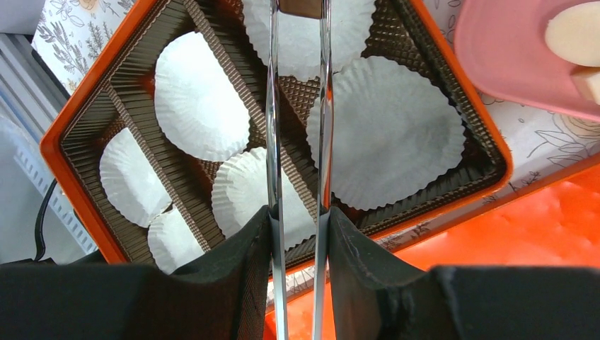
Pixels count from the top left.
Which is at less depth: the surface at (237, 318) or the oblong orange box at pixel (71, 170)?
That's the surface at (237, 318).

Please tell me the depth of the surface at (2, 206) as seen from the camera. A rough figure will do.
Roughly 44 centimeters from the viewpoint.

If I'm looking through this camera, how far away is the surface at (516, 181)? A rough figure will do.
That's 19 centimeters.

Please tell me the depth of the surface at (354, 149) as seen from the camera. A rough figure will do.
20 centimeters or so.

